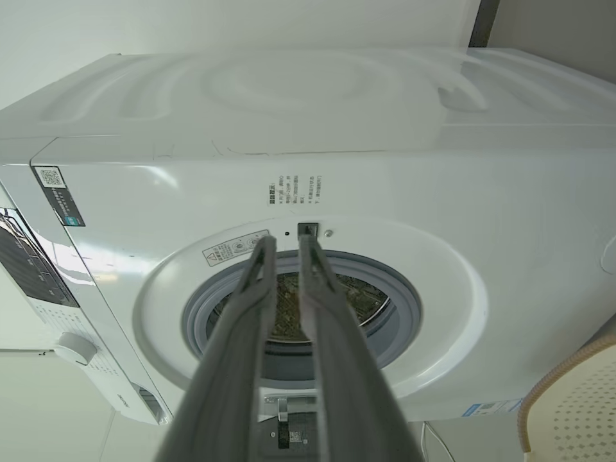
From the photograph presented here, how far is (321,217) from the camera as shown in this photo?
0.335 metres

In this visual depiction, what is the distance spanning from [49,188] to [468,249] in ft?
1.384

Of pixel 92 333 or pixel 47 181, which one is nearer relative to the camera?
pixel 47 181

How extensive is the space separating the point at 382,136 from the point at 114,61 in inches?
21.46

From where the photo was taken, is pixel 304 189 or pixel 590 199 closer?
pixel 304 189

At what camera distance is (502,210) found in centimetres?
32.8

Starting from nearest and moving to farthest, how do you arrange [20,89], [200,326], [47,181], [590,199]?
[47,181], [590,199], [200,326], [20,89]

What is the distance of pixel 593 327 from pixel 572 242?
230 mm

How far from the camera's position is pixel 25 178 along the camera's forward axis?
260mm

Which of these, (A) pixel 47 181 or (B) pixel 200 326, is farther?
(B) pixel 200 326

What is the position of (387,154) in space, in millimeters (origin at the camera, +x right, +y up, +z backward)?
(68, 66, -278)

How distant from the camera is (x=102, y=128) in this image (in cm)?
30.2

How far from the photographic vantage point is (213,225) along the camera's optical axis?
1.006ft

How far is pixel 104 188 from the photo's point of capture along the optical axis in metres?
0.271

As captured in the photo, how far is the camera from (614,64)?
49.2cm

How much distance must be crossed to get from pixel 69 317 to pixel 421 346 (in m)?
0.518

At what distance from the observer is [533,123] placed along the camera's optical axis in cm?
33.8

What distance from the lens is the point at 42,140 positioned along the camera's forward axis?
0.276 metres

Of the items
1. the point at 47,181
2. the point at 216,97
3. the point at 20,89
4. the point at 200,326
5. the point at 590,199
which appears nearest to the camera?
the point at 47,181

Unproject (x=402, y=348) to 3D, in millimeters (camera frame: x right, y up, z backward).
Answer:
(148, -185, -517)

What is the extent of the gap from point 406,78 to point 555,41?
352mm

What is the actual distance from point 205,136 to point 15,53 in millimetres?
724

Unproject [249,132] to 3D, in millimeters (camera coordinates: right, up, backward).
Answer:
(-57, 95, -301)
